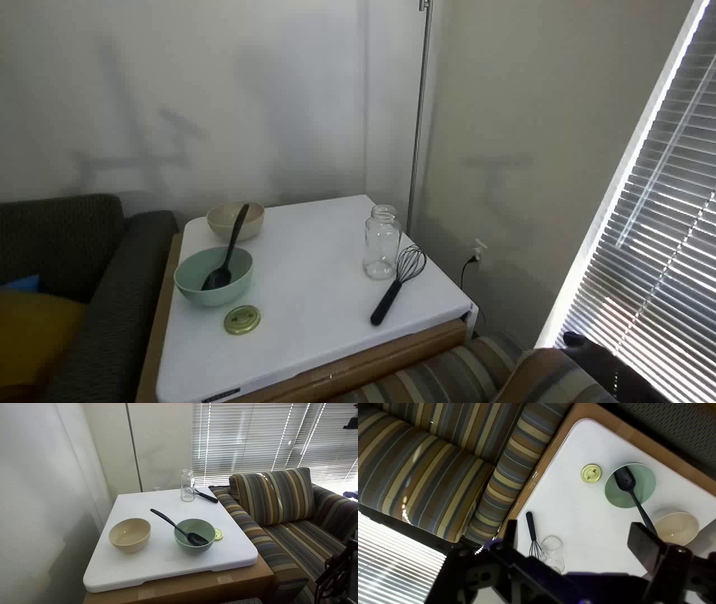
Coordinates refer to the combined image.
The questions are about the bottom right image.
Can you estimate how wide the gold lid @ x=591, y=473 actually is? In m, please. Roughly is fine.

around 0.07 meters

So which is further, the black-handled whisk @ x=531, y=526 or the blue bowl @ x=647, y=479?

the black-handled whisk

